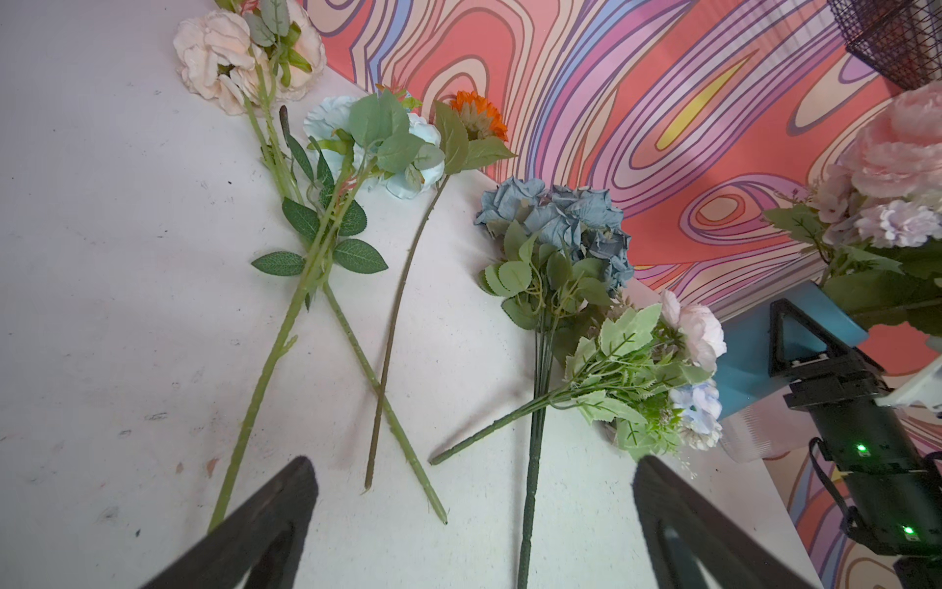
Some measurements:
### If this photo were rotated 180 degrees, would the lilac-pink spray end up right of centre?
no

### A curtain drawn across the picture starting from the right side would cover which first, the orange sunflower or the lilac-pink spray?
the lilac-pink spray

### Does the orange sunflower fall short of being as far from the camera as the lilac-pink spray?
no

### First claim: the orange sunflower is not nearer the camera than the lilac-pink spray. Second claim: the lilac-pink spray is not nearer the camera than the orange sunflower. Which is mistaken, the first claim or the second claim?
the second claim

